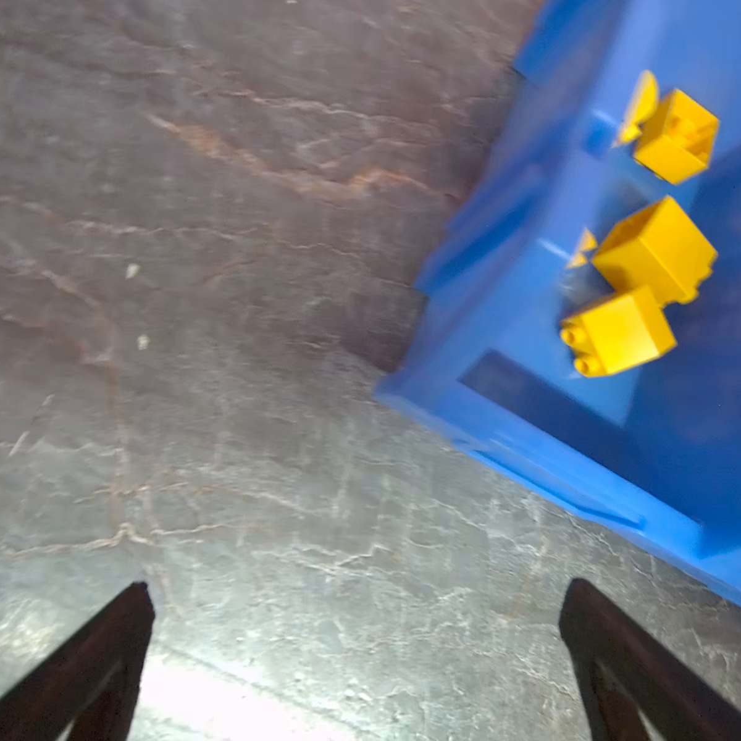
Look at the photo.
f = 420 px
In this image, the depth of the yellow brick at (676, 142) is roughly 23.1 cm.
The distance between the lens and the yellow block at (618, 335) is 20.4 cm.
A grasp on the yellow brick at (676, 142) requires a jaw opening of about 3.9 cm.
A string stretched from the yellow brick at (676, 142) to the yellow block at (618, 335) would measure 11.6 cm.
